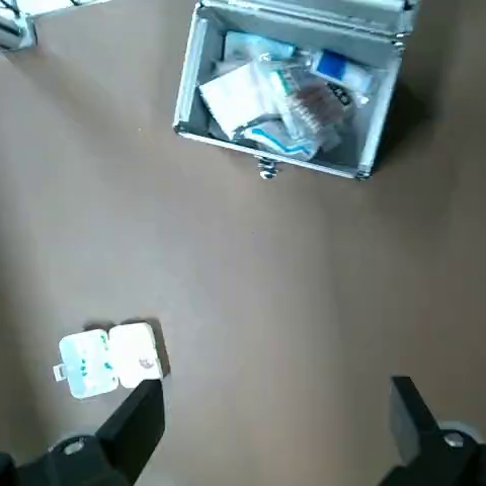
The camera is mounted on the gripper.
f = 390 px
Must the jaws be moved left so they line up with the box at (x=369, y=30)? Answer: No
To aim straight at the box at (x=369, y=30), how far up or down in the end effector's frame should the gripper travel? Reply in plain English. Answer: About 25.9 centimetres up.
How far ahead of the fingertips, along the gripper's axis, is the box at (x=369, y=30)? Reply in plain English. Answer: Around 31.2 centimetres to go.
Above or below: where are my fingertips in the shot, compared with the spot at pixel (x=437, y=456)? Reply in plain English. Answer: The fingertips appear above the spot at pixel (x=437, y=456) in the shot.
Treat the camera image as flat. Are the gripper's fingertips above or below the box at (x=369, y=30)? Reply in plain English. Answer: The gripper's fingertips appear below the box at (x=369, y=30) in the camera image.
